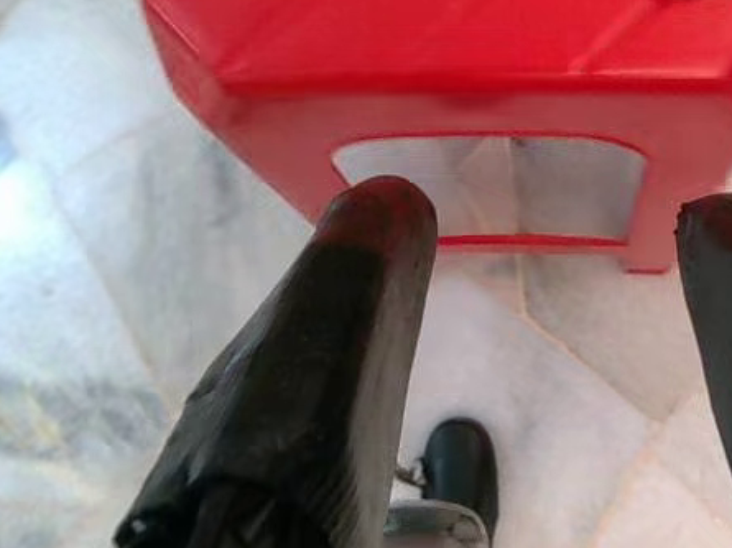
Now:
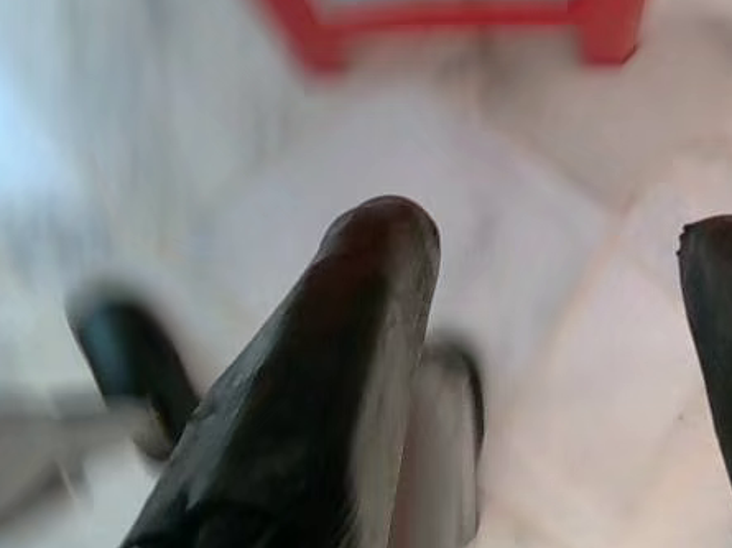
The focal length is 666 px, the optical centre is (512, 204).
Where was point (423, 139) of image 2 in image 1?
[468, 334]
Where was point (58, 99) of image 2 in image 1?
[128, 275]
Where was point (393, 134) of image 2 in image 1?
[440, 328]
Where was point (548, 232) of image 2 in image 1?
[586, 436]
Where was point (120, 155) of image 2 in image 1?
[179, 332]
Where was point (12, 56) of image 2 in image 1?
[92, 232]
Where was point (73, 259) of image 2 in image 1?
[122, 433]
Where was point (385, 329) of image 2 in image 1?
on the gripper
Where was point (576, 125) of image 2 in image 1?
[618, 329]
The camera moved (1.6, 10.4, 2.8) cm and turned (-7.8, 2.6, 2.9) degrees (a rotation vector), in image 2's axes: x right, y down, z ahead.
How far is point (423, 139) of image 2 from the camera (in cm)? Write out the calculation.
In image 1: (468, 334)
Lens distortion: small
With the camera's turn undone = (468, 334) rotated by (7.8, -2.6, -2.9) degrees = (443, 245)
Parallax in y = 245 - 139 = 106 px
Pixels from centre = 245 - 204 = 41 px
Depth = (focal length × move down - pixels from centre × move ahead) / parallax = (666 × 10.4 - 41 × 2.8) / 106 = (6926.4 - 114.8) / 106 = 6811.6 / 106 = 64.3 cm
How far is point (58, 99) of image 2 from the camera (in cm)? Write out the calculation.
In image 1: (128, 275)
Lens distortion: small
With the camera's turn undone = (128, 275) rotated by (7.8, -2.6, -2.9) degrees = (92, 205)
Parallax in y = 205 - 99 = 106 px
Pixels from centre = 205 - 204 = 1 px
Depth = (focal length × move down - pixels from centre × move ahead) / parallax = (666 × 10.4 - 1 × 2.8) / 106 = (6926.4 - 2.8) / 106 = 6923.6 / 106 = 65.3 cm
